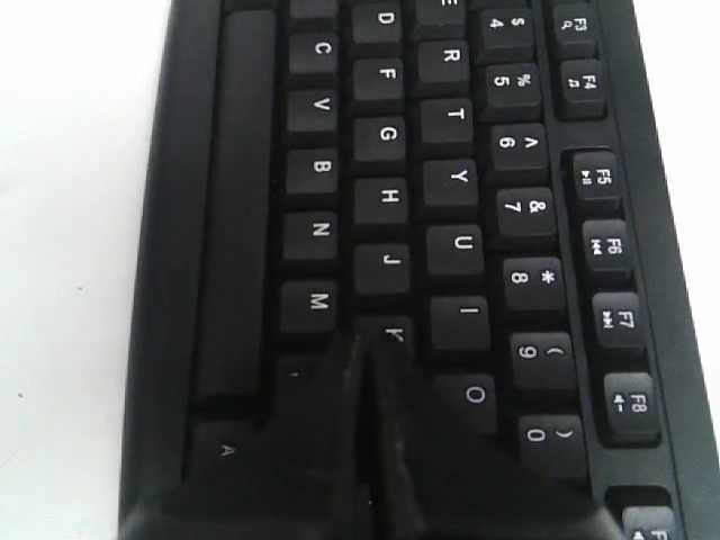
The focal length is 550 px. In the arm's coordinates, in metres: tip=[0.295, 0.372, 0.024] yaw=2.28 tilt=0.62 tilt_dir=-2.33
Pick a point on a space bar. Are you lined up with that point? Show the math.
Space bar: pixel (236, 236)
Going straight down, the gripper lands at: (368, 402)
Error right in the image ≈ -0.037 m
Error up in the image ≈ 0.043 m
Image right, in the arm's axes = (cos(yaw), sin(yaw)) = (cos(2.28), sin(2.28)) = (-0.651, 0.759)
Image up, in the arm's axes = (-sin(yaw), cos(yaw)) = (-0.759, -0.651)
Move = error right * image right + error up * image up = -0.037 * (-0.651, 0.759) + 0.043 * (-0.759, -0.651) = (-0.009, -0.056) m
Goal = tip + move = (0.295, 0.372) + (-0.009, -0.056) = (0.286, 0.316) m
Distance to move = sqrt((-0.009)^2 + (-0.056)^2) = 0.057 m
Lined up (within 0.02 m)? 0.057 >= 0.02, so no
